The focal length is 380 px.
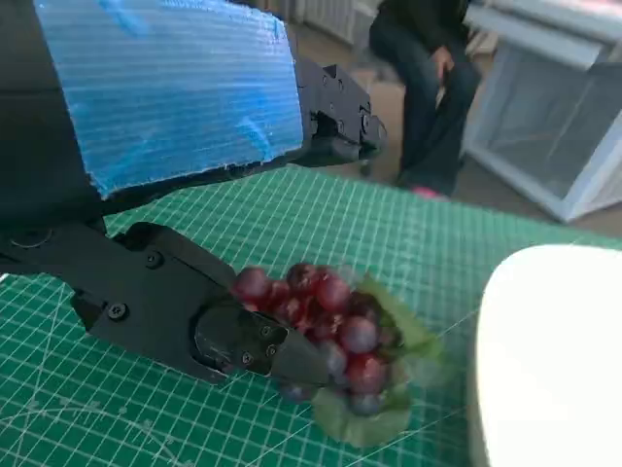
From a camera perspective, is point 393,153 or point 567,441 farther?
point 393,153

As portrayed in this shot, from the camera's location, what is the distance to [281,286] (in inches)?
8.18

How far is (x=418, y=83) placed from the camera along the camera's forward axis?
4.850ft

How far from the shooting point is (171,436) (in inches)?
7.63

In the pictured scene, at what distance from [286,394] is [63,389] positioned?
0.122 metres

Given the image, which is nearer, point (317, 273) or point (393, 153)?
point (317, 273)

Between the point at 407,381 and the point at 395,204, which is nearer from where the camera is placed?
the point at 407,381

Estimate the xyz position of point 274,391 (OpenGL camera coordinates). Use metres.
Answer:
(-0.020, -0.088, -0.215)

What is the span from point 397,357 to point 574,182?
1833mm

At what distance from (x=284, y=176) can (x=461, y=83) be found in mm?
1321

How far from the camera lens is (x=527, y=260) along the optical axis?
0.750 ft

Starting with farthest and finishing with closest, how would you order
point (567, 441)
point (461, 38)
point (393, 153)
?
point (393, 153) → point (461, 38) → point (567, 441)

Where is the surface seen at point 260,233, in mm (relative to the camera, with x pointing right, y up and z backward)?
(-40, 2, -311)

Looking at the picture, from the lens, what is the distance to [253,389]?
215 millimetres

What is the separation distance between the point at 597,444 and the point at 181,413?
0.223m

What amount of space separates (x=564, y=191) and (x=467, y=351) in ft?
5.922

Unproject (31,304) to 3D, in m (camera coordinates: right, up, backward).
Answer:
(-0.178, -0.044, -0.242)

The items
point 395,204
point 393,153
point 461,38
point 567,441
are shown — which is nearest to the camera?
point 567,441

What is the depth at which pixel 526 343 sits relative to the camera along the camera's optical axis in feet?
0.785

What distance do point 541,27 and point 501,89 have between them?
611 millimetres

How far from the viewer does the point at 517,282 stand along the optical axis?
22.7cm

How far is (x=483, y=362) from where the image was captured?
176 millimetres

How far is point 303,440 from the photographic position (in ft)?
0.648
